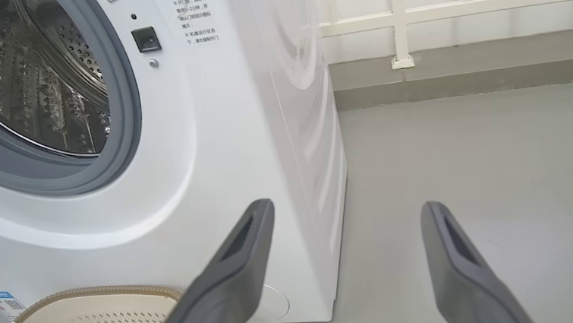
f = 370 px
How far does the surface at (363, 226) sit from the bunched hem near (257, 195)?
I don't see any bunched hem in this image.
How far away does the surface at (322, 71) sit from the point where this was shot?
Depth: 0.668 meters.
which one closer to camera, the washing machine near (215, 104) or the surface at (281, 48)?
The washing machine near (215, 104) is nearer the lens.
